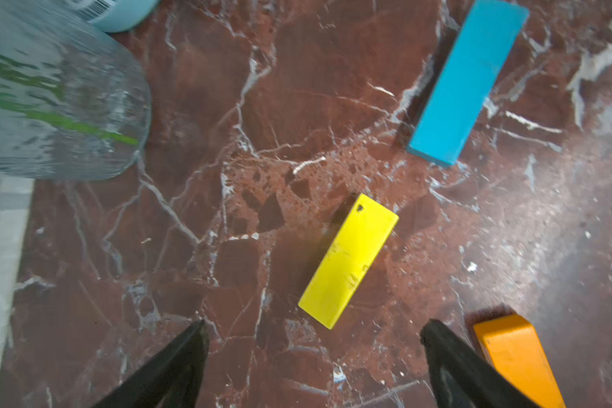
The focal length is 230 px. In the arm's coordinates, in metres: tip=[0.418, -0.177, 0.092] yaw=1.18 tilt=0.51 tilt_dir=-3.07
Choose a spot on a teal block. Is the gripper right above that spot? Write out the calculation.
Teal block: at (464, 84)
Where the gripper would land: (338, 278)
Error right in the picture ~ 0.076 m
Error up in the picture ~ 0.116 m
Picture right, in the arm's axes = (cos(yaw), sin(yaw)) = (cos(1.18), sin(1.18)) = (0.381, 0.925)
Picture up, in the arm's axes = (-sin(yaw), cos(yaw)) = (-0.925, 0.381)
Move = error right * picture right + error up * picture up = 0.076 * (0.381, 0.925) + 0.116 * (-0.925, 0.381) = (-0.078, 0.114) m
Target = tip + move = (0.418, -0.177) + (-0.078, 0.114) = (0.340, -0.063) m
Length of the move = sqrt((-0.078)**2 + 0.114**2) = 0.138 m
Lined up (within 0.02 m)? 0.138 >= 0.02, so no
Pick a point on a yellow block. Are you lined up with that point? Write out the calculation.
Yellow block: at (349, 261)
Where the gripper would land: (338, 278)
Error right in the picture ~ 0.007 m
Error up in the picture ~ 0.012 m
Picture right, in the arm's axes = (cos(yaw), sin(yaw)) = (cos(1.18), sin(1.18)) = (0.381, 0.925)
Picture up, in the arm's axes = (-sin(yaw), cos(yaw)) = (-0.925, 0.381)
Move = error right * picture right + error up * picture up = 0.007 * (0.381, 0.925) + 0.012 * (-0.925, 0.381) = (-0.008, 0.011) m
Target = tip + move = (0.418, -0.177) + (-0.008, 0.011) = (0.410, -0.166) m
Length of the move = sqrt((-0.008)**2 + 0.011**2) = 0.014 m
Lined up (within 0.02 m)? 0.014 < 0.02, so yes
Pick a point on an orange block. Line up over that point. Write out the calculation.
Orange block: at (513, 360)
Where the gripper would land: (338, 278)
Error right in the picture ~ 0.106 m
Error up in the picture ~ -0.040 m
Picture right, in the arm's axes = (cos(yaw), sin(yaw)) = (cos(1.18), sin(1.18)) = (0.381, 0.925)
Picture up, in the arm's axes = (-sin(yaw), cos(yaw)) = (-0.925, 0.381)
Move = error right * picture right + error up * picture up = 0.106 * (0.381, 0.925) + (-0.040) * (-0.925, 0.381) = (0.077, 0.083) m
Target = tip + move = (0.418, -0.177) + (0.077, 0.083) = (0.495, -0.094) m
Length of the move = sqrt(0.077**2 + 0.083**2) = 0.113 m
Lined up before the move (within 0.02 m)? 0.113 >= 0.02, so no
